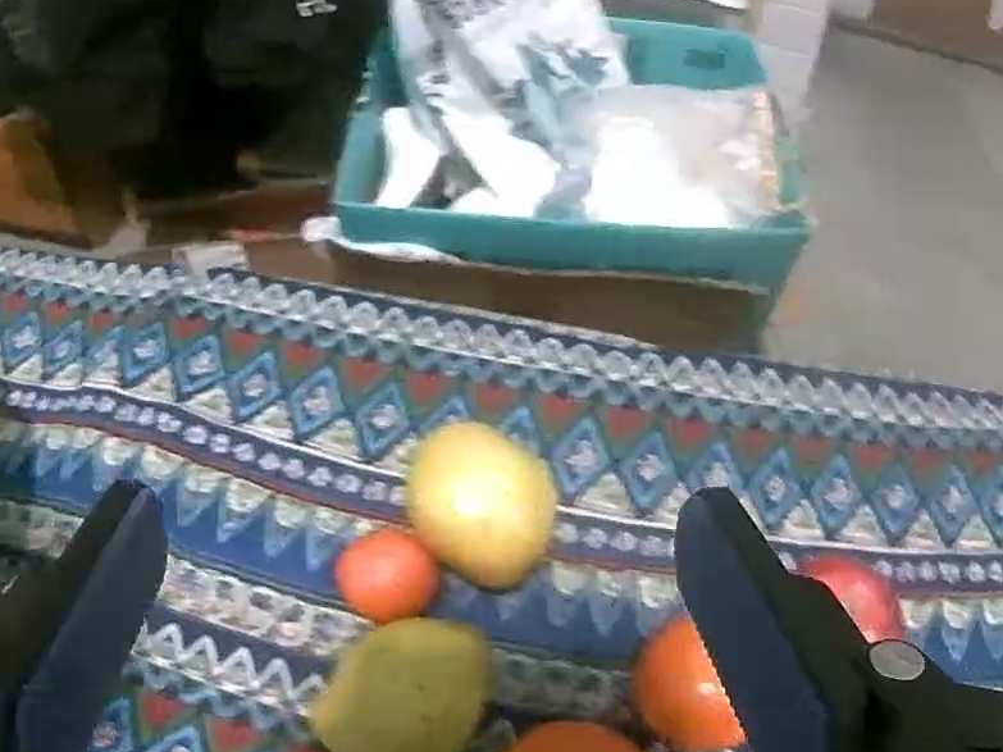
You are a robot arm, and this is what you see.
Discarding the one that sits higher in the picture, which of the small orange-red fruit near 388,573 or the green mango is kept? the green mango
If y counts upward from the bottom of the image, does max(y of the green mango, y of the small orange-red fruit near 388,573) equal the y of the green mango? no
